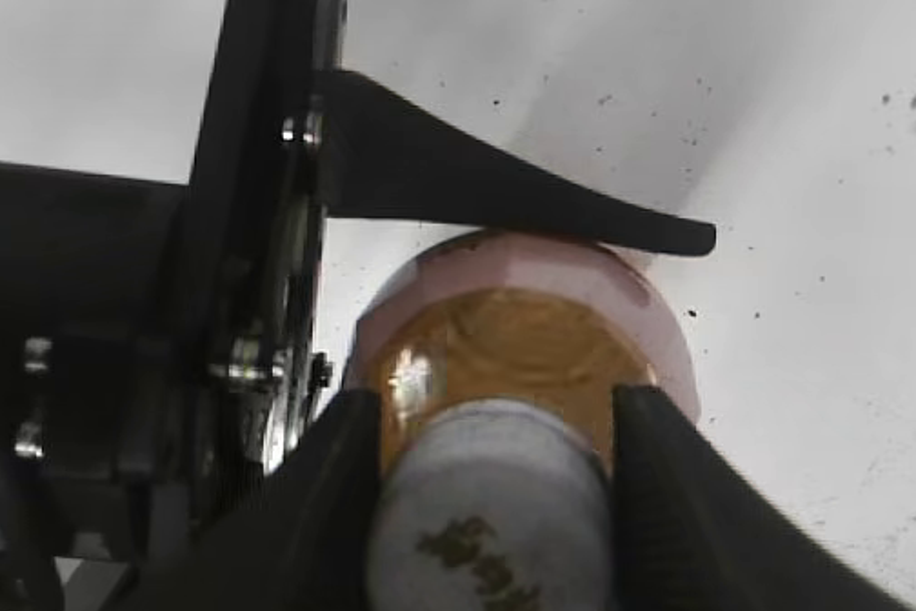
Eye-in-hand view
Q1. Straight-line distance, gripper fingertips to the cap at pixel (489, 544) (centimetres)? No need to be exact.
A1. 3 cm.

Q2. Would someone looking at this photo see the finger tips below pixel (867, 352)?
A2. Yes.

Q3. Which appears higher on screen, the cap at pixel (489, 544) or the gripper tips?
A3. The gripper tips.

